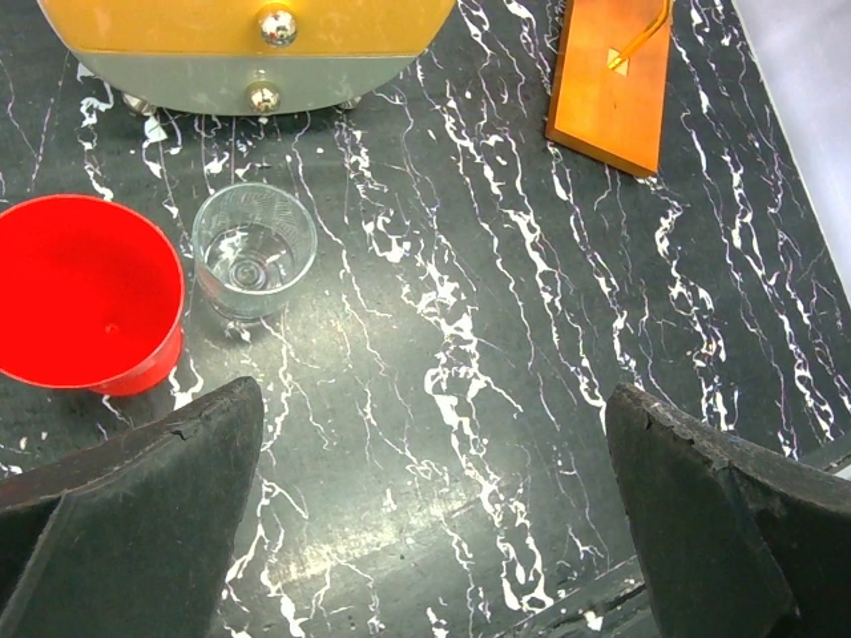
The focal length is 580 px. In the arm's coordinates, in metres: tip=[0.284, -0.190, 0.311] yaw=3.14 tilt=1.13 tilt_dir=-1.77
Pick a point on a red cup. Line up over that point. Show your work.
Red cup: pixel (69, 285)
Spot straight below the gripper: (284, 430)
Offset right in the image ≈ -0.126 m
Offset up in the image ≈ 0.070 m
Image right, in the arm's axes = (cos(yaw), sin(yaw)) = (cos(3.14), sin(3.14)) = (-1.000, 0.002)
Image up, in the arm's axes = (-sin(yaw), cos(yaw)) = (-0.002, -1.000)
Move = offset right · image right + offset up · image up = -0.126 · (-1.000, 0.002) + 0.070 · (-0.002, -1.000) = (0.126, -0.070) m
Goal = tip + move = (0.284, -0.190) + (0.126, -0.070) = (0.410, -0.260) m
Length of the move = √(0.126² + (-0.070)²) = 0.144 m
Lined up before the move (within 0.02 m)? 0.144 ≥ 0.02, so no
